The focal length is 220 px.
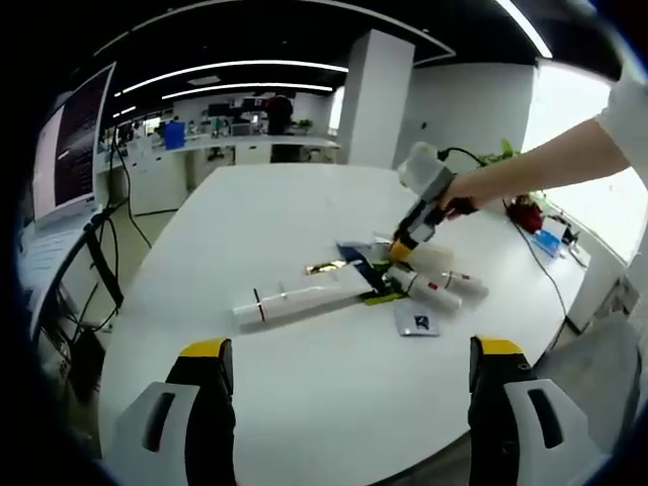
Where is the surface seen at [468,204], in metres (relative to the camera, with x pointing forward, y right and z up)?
(0.293, 0.193, 0.072)

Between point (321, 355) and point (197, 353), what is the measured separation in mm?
158

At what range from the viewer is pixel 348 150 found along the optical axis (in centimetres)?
263.4

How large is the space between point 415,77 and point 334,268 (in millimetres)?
4009

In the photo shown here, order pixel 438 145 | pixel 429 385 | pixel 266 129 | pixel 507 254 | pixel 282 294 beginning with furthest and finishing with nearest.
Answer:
pixel 266 129 > pixel 438 145 > pixel 507 254 > pixel 282 294 > pixel 429 385

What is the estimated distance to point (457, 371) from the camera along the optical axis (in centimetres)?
20.4

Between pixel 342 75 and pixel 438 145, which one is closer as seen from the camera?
pixel 438 145

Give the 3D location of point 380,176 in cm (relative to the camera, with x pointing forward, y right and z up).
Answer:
(98.9, 16.7, 35.5)

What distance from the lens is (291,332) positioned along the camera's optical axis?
23.2cm

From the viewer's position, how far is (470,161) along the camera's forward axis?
2.241m

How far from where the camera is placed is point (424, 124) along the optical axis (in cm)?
275.7

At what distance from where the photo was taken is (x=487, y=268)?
413 mm

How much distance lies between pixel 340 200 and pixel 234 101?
18.373ft

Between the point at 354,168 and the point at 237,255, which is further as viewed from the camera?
the point at 354,168

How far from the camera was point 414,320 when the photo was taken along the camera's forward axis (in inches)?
10.53

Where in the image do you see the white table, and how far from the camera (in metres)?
(303, 404), 0.161 metres

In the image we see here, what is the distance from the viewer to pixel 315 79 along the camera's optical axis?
4212 millimetres

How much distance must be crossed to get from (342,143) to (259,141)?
1.181 m
